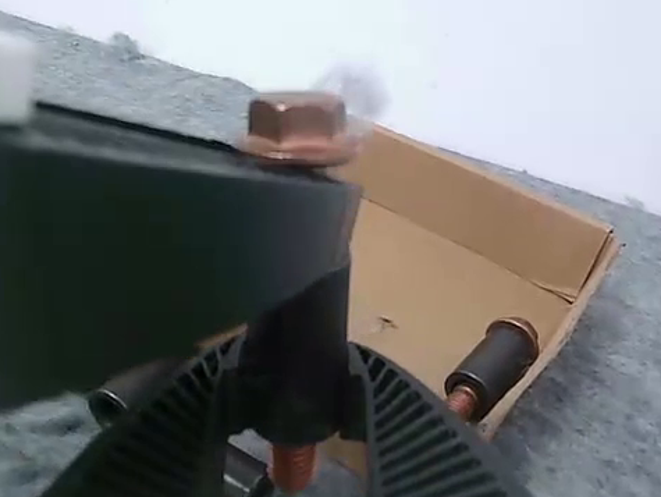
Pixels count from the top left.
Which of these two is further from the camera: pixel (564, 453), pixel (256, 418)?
pixel (564, 453)

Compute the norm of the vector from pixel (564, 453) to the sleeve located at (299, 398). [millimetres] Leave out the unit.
142

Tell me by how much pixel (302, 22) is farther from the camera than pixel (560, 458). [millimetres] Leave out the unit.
215

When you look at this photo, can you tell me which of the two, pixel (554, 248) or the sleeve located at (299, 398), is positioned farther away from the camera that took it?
pixel (554, 248)

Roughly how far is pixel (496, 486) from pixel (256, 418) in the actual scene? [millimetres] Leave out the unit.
47

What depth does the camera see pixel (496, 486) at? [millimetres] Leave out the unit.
88

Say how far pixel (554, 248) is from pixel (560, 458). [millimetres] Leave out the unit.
108

